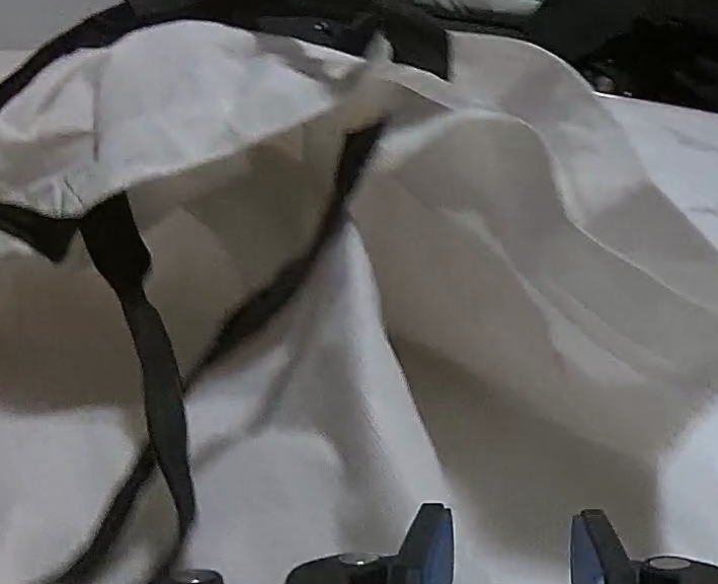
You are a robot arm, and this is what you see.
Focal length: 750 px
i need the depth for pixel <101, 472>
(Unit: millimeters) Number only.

258

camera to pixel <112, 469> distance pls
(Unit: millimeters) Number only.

260

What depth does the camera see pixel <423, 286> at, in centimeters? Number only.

24.1

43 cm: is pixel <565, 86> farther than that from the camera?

No

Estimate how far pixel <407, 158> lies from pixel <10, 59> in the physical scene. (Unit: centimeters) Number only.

62.8

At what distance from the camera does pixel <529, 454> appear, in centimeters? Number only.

25.0

